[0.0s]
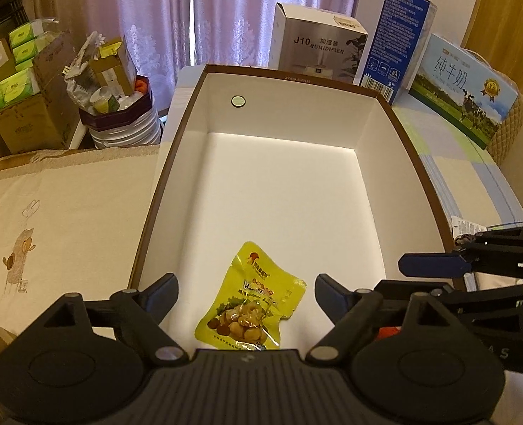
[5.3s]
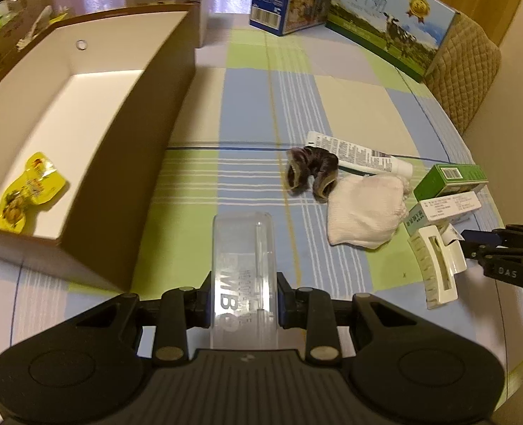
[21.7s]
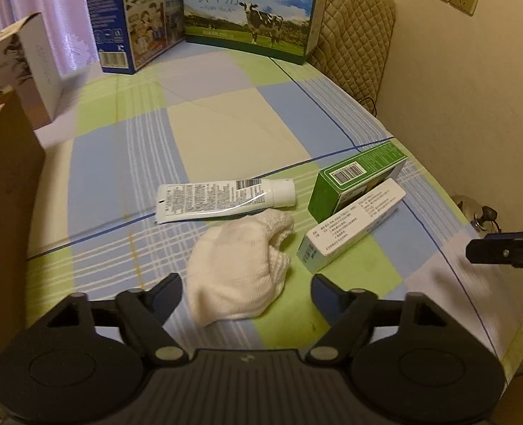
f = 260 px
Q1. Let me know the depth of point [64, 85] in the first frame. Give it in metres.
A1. 0.710 metres.

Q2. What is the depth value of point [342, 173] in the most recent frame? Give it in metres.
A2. 0.228 metres.

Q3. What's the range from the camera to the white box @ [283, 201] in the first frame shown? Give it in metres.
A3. 0.333 metres.

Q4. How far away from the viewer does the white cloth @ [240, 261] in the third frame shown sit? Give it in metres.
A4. 0.180 metres.

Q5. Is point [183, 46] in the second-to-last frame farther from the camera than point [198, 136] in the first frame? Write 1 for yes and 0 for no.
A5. 0

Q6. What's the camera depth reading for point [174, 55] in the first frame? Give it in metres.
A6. 1.211 metres.

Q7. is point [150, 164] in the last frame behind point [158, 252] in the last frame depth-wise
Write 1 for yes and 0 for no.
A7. 1

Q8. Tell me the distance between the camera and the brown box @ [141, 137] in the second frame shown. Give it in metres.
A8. 0.194 metres.

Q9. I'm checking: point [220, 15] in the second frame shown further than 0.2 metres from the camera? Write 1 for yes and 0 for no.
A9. 1

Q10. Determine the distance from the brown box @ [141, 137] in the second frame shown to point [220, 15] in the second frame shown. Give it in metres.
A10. 0.504 metres.

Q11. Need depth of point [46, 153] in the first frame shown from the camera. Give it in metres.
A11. 0.690 metres.

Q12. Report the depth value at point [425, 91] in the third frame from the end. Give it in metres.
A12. 0.563 metres.

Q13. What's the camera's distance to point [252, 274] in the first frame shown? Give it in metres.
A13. 0.258 metres.

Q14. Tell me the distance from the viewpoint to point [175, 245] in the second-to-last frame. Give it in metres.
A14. 0.231 metres.

